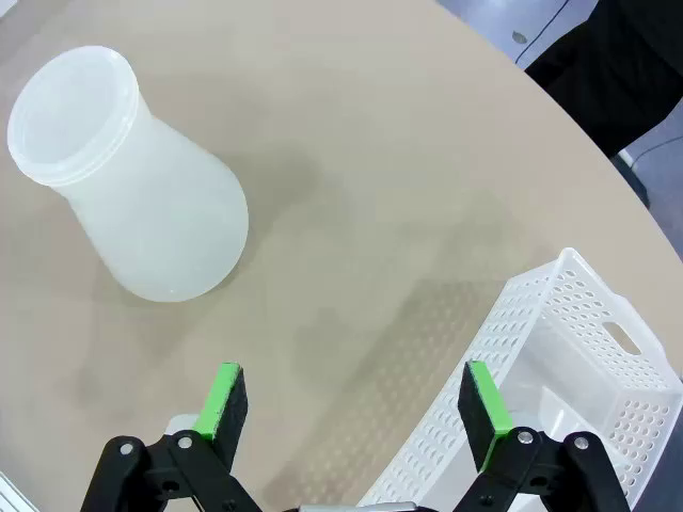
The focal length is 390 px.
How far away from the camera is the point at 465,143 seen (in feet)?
0.991

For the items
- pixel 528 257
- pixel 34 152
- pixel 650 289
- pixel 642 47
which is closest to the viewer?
pixel 34 152

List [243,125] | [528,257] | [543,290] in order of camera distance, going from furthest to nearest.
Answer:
[528,257]
[243,125]
[543,290]

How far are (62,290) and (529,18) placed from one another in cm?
214.2

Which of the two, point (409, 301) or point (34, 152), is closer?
point (34, 152)

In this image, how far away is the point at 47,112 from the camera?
3.49 inches

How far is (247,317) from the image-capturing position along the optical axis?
253 mm

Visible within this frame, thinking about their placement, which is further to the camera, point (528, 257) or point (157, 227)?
point (528, 257)

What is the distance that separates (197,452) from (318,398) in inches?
7.00

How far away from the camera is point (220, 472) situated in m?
0.077

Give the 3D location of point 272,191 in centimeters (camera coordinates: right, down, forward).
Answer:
(-5.0, -5.0, 26.8)

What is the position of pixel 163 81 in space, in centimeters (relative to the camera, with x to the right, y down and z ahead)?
(-14.4, -14.5, 26.4)

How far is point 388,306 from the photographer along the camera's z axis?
0.889 feet

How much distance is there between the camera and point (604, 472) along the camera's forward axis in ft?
0.231

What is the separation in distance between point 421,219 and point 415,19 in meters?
0.202

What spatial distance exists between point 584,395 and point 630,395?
0.067 metres

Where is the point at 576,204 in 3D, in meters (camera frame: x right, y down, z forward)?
(0.222, -0.055, 0.318)

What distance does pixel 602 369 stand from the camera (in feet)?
0.985

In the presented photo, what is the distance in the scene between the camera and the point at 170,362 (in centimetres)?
23.9

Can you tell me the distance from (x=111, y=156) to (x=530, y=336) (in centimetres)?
31.0

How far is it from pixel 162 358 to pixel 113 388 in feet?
0.151

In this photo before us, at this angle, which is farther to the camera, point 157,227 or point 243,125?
point 243,125

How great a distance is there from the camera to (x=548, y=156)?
0.319m
